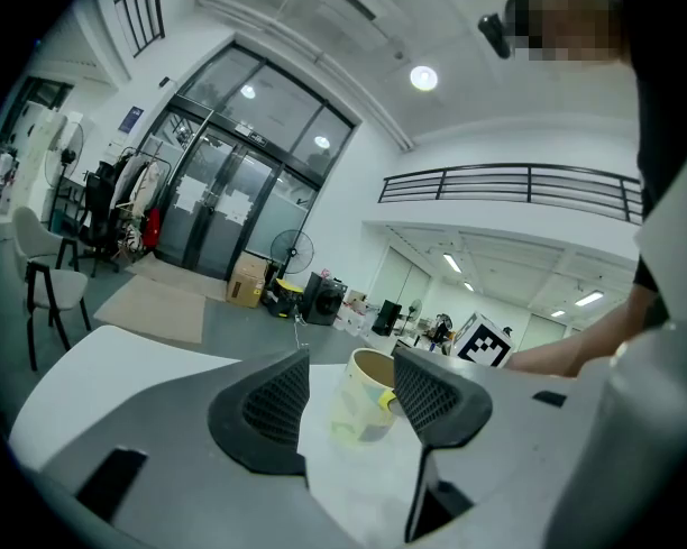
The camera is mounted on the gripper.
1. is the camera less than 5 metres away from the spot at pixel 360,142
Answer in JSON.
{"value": true}
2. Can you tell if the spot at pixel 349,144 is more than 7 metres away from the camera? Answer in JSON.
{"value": false}
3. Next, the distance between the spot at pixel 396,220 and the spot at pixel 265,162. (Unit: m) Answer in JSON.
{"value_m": 2.8}
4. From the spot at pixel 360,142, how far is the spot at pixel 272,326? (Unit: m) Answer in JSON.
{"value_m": 4.3}
